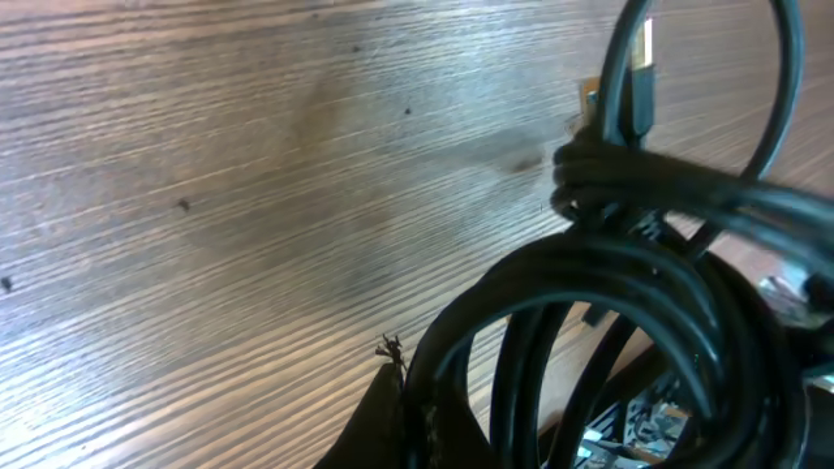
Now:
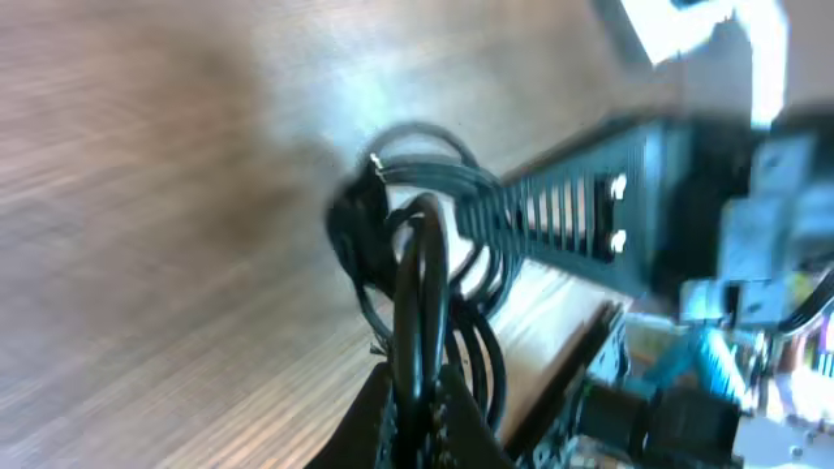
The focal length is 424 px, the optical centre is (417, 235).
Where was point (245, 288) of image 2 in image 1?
[464, 158]
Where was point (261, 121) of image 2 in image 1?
out of view
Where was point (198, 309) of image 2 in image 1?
[428, 164]
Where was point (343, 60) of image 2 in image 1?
out of view
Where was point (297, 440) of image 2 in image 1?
hidden
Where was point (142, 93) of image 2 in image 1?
out of view
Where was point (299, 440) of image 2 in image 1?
hidden
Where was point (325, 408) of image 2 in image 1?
hidden
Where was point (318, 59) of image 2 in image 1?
out of view
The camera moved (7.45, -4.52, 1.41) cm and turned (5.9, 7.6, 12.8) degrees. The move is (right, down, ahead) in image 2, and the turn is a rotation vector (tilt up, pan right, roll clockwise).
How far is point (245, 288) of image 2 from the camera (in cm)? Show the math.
Match in image 1: (464, 158)
Lens distortion: small
Corrected for the turn = (464, 158) rotated by (-5.9, -7.6, -12.8) degrees = (395, 200)
Parallax in x = 395 - 245 = 150 px
Pixels from centre = 395 - 417 = -22 px
Depth = (focal length * move right - pixels from centre * move ahead) / parallax = (424 * 7.45 - (-22) * 1.41) / 150 = (3158.8 - (-31.02)) / 150 = 3189.82 / 150 = 21.3 cm
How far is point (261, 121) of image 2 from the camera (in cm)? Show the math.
Match in image 1: out of view, so can't triangulate
Estimated depth ≈ 20.8 cm
